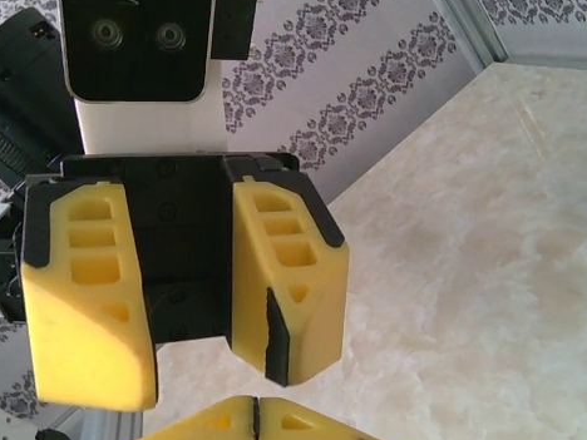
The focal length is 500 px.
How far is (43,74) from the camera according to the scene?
8.17 inches

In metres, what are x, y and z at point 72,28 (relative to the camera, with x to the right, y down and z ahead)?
(-0.063, -0.055, 0.137)

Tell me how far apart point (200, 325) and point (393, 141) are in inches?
26.89

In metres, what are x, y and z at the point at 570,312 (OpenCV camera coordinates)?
(0.209, 0.071, 0.385)

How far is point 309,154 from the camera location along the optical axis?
784 millimetres

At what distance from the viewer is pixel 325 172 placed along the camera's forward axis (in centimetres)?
80.1

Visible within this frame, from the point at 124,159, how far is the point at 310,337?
8.6cm

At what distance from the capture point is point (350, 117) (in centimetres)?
78.2

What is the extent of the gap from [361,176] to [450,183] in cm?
23.1

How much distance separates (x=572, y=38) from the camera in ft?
2.075

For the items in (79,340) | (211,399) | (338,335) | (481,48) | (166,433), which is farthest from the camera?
(481,48)

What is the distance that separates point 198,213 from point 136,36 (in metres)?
0.059

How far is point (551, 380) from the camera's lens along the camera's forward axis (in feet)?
1.169

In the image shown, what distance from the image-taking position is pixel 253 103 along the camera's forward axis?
736 mm

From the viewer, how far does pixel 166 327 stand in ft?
0.570

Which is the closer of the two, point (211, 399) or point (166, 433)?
point (166, 433)

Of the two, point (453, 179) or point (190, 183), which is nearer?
point (190, 183)

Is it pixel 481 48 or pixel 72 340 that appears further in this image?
pixel 481 48

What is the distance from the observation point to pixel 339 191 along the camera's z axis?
2.682 feet

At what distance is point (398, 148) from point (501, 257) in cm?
31.5

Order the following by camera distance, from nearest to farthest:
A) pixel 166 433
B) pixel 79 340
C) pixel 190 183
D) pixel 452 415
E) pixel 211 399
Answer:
pixel 166 433 → pixel 79 340 → pixel 190 183 → pixel 452 415 → pixel 211 399

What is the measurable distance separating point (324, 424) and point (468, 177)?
552 millimetres

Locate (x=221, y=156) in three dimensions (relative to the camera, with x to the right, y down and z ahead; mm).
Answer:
(-25, -22, 167)
